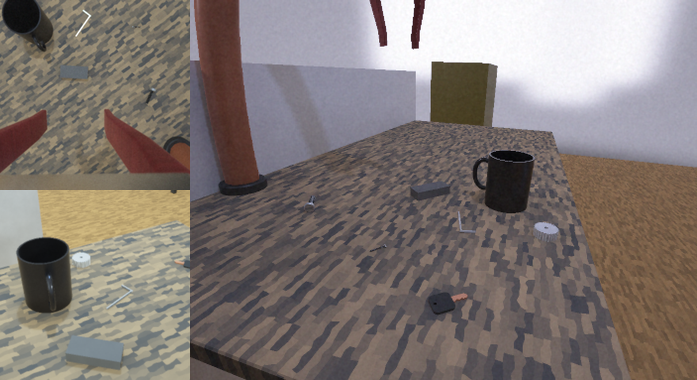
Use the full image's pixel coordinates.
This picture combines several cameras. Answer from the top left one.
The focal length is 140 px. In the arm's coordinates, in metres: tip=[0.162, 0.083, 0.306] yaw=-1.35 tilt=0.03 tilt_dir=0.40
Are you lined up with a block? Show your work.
Block: at (73, 71)
Spot straight below the gripper: (85, 92)
Offset right in the picture ≈ -0.034 m
Offset up in the picture ≈ 0.066 m
Picture right, in the arm's axes = (cos(yaw), sin(yaw)) = (cos(-1.35), sin(-1.35)) = (0.219, -0.976)
Picture up, in the arm's axes = (-sin(yaw), cos(yaw)) = (0.976, 0.219)
Move = offset right × picture right + offset up × picture up = -0.034 × (0.219, -0.976) + 0.066 × (0.976, 0.219) = (0.057, 0.048) m
Goal = tip + move = (0.162, 0.083) + (0.057, 0.048) = (0.219, 0.131) m
Length of the move = √(0.057² + 0.048²) = 0.075 m
Lined up (within 0.02 m)? 0.075 ≥ 0.02, so no
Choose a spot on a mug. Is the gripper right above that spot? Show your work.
Mug: at (26, 20)
Spot straight below the gripper: (85, 92)
Offset right in the picture ≈ -0.174 m
Offset up in the picture ≈ 0.220 m
Picture right, in the arm's axes = (cos(yaw), sin(yaw)) = (cos(-1.35), sin(-1.35)) = (0.219, -0.976)
Picture up, in the arm's axes = (-sin(yaw), cos(yaw)) = (0.976, 0.219)
Move = offset right × picture right + offset up × picture up = -0.174 × (0.219, -0.976) + 0.220 × (0.976, 0.219) = (0.177, 0.218) m
Goal = tip + move = (0.162, 0.083) + (0.177, 0.218) = (0.339, 0.301) m
Length of the move = √(0.177² + 0.218²) = 0.281 m
Lined up (within 0.02 m)? 0.281 ≥ 0.02, so no
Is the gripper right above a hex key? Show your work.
Hex key: at (84, 23)
Spot straight below the gripper: (85, 92)
Offset right in the picture ≈ 0.000 m
Offset up in the picture ≈ 0.211 m
Picture right, in the arm's axes = (cos(yaw), sin(yaw)) = (cos(-1.35), sin(-1.35)) = (0.219, -0.976)
Picture up, in the arm's axes = (-sin(yaw), cos(yaw)) = (0.976, 0.219)
Move = offset right × picture right + offset up × picture up = 0.000 × (0.219, -0.976) + 0.211 × (0.976, 0.219) = (0.206, 0.046) m
Goal = tip + move = (0.162, 0.083) + (0.206, 0.046) = (0.368, 0.129) m
Length of the move = √(0.206² + 0.046²) = 0.211 m
Lined up (within 0.02 m)? 0.211 ≥ 0.02, so no
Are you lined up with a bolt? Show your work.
Bolt: at (150, 94)
Spot straight below the gripper: (85, 92)
Offset right in the picture ≈ 0.203 m
Offset up in the picture ≈ -0.006 m
Picture right, in the arm's axes = (cos(yaw), sin(yaw)) = (cos(-1.35), sin(-1.35)) = (0.219, -0.976)
Picture up, in the arm's axes = (-sin(yaw), cos(yaw)) = (0.976, 0.219)
Move = offset right × picture right + offset up × picture up = 0.203 × (0.219, -0.976) + (-0.006) × (0.976, 0.219) = (0.039, -0.199) m
Goal = tip + move = (0.162, 0.083) + (0.039, -0.199) = (0.201, -0.116) m
Length of the move = √(0.039² + (-0.199)²) = 0.203 m
Lined up (within 0.02 m)? 0.203 ≥ 0.02, so no
